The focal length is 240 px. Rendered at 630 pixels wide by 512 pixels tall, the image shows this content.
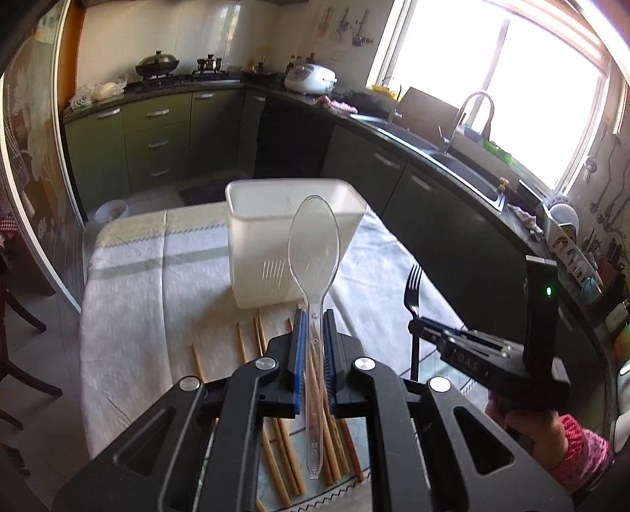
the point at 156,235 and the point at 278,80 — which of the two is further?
the point at 278,80

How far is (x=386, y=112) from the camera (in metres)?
1.26

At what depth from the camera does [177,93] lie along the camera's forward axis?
1061 millimetres

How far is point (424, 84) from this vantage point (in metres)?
1.13

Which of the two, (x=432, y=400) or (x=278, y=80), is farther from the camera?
(x=278, y=80)

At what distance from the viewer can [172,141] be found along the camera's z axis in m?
1.29

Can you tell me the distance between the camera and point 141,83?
1019 mm

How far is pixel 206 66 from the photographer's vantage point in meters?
1.22

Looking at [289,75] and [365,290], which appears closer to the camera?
[365,290]

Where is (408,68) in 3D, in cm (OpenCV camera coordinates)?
(63.3, -126.4, 115.1)

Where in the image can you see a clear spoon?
(314,252)

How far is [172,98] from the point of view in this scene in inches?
41.91

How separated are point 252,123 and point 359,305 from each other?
1537mm

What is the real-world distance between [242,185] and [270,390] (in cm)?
21.1

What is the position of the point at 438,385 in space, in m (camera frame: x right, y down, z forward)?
(0.041, 0.041, 0.063)

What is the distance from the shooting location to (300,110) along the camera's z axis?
43.37 inches

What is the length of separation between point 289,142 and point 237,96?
2.024ft

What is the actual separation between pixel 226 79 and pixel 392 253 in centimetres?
174.4
